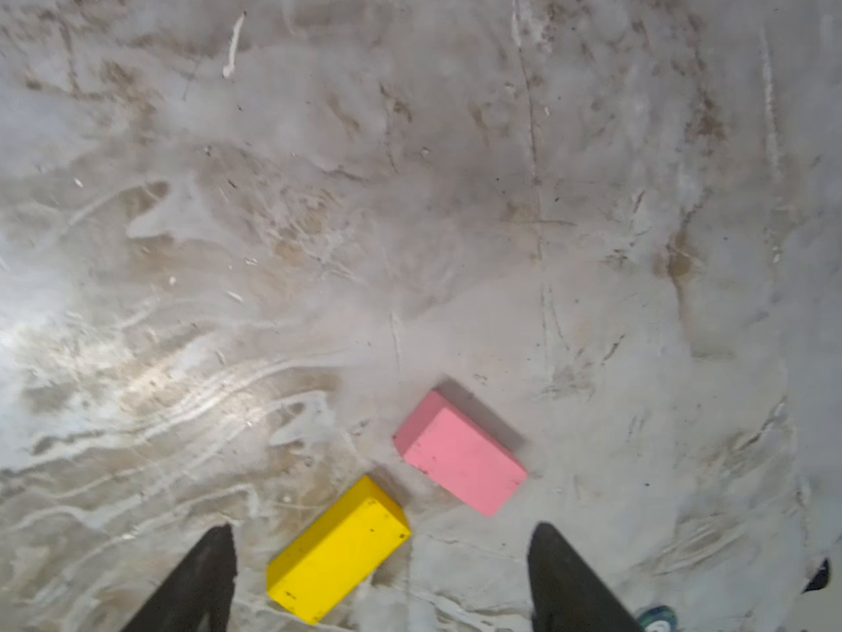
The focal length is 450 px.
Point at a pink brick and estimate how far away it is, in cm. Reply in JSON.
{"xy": [443, 444], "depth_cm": 19.5}
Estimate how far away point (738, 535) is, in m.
0.297
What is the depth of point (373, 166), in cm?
17.0
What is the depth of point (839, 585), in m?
0.376
